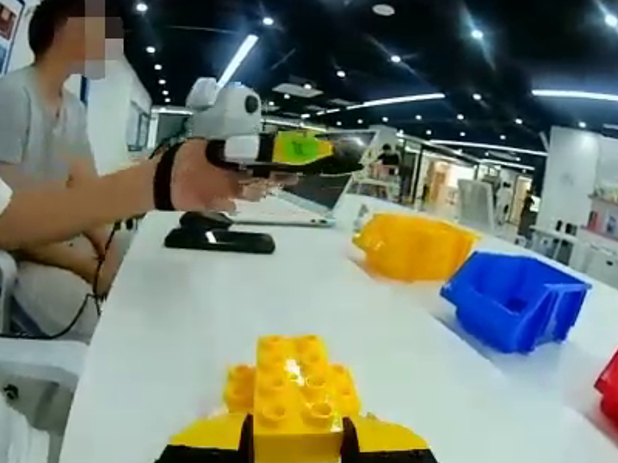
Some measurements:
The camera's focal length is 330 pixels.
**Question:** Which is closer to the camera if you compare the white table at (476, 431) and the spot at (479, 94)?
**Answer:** The white table at (476, 431)

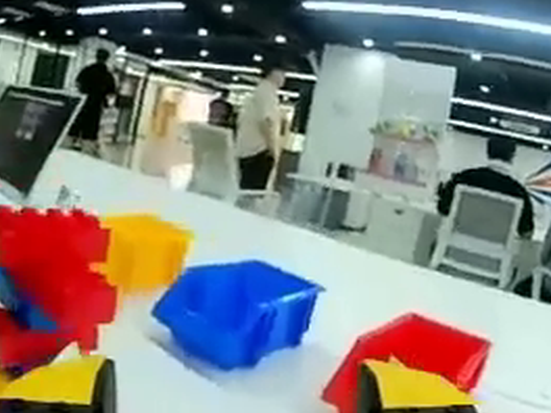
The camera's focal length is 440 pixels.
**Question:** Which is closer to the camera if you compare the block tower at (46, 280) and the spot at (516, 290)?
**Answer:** The block tower at (46, 280)

